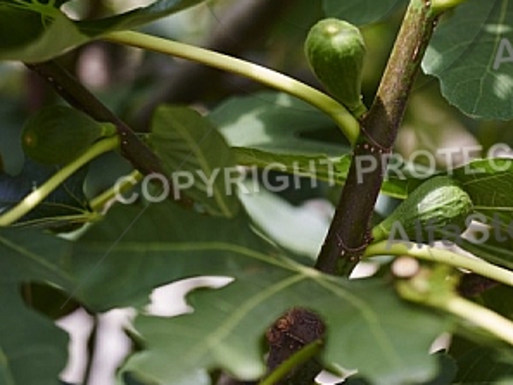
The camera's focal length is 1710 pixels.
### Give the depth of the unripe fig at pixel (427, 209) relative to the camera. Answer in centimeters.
54.4 centimeters.

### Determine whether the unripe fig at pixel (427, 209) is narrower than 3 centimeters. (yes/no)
Yes.

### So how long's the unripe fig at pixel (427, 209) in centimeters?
3.2 centimeters.

